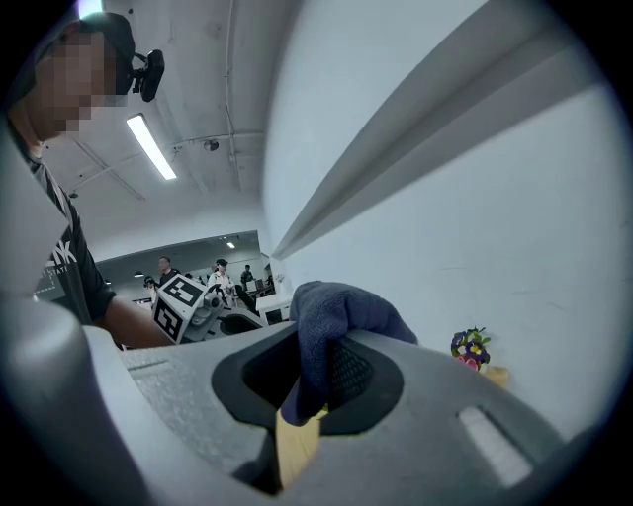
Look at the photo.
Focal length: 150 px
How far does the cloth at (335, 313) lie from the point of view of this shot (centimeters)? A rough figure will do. Around 9 cm
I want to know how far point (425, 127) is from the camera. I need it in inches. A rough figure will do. Around 12 in
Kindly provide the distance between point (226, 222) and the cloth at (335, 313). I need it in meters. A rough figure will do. Around 3.30 m
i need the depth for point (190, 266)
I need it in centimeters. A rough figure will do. Around 338 cm
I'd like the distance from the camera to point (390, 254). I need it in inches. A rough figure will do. Around 22 in
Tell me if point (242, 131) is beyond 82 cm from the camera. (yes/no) Yes
